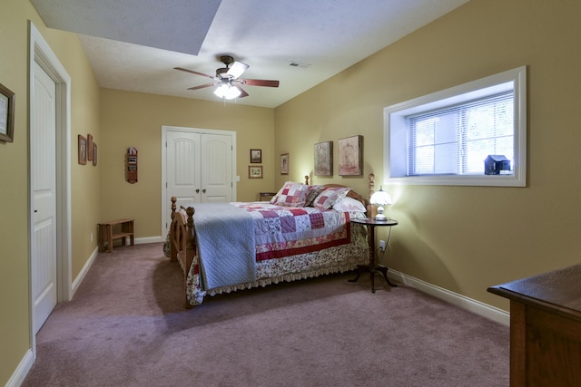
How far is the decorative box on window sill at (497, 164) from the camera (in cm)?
250.0
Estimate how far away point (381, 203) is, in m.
3.238
